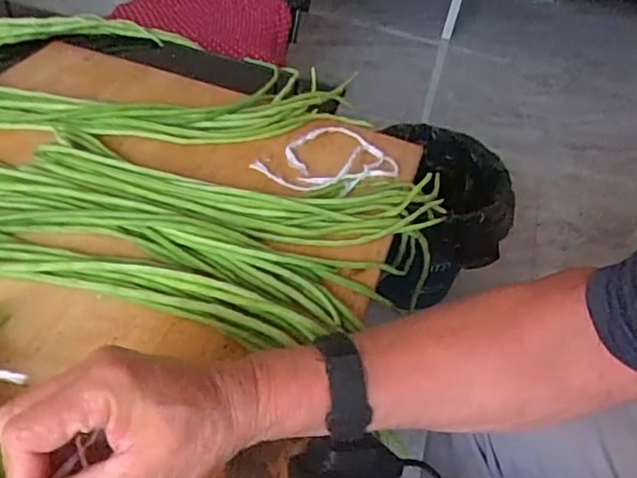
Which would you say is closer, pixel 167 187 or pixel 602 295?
pixel 602 295

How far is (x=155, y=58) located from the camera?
827 mm

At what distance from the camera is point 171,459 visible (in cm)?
30.0

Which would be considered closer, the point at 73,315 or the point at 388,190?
the point at 73,315

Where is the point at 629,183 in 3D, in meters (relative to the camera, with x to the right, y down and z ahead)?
(0.993, -0.177, 1.848)

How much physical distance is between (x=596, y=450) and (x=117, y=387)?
0.331 metres

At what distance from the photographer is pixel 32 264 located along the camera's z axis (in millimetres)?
453

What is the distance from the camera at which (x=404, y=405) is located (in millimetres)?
347

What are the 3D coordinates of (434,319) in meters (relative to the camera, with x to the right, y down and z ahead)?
(0.074, 0.051, 0.367)

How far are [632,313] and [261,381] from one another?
0.212 metres

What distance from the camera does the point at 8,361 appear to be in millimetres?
404

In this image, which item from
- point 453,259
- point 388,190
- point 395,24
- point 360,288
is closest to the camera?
point 360,288

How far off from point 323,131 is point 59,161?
0.284 meters

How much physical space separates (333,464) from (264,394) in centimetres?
6.2

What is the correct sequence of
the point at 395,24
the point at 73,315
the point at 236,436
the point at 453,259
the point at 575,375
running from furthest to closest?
the point at 395,24
the point at 453,259
the point at 73,315
the point at 575,375
the point at 236,436

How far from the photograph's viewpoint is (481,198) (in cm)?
97.5

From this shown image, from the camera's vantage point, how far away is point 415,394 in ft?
1.137

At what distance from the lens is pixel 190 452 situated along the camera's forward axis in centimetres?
30.5

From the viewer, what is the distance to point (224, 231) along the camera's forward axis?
50.2 centimetres

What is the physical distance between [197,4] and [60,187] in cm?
81.9

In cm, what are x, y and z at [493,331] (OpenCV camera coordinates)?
(10.8, 5.7, 35.5)

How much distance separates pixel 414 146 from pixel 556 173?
3.479ft

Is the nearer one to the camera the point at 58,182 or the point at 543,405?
the point at 543,405
